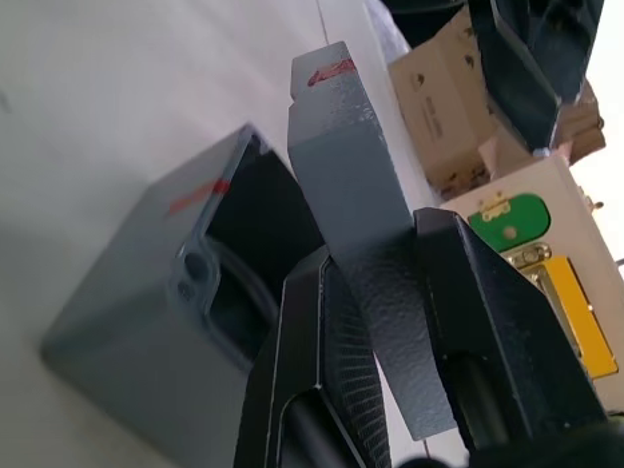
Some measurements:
how far away is the surface at (197, 349) from the camera in this shot
In cm, please. 11 cm.
how far away is the surface at (491, 290) from the camera in this shot
In cm, please. 7 cm.
how far away is the surface at (328, 440) from the camera in this shot
In cm, please. 7 cm.
how far away is the surface at (516, 111) from the camera in this shot
In cm, please. 13 cm.
how far away is the surface at (547, 126) from the camera in this shot
In cm, please. 13 cm.
how far away is the surface at (326, 102) from the camera in this shot
In cm, please. 9 cm.
Depth of the surface at (583, 417) from the viewer? In cm, please. 6 cm.
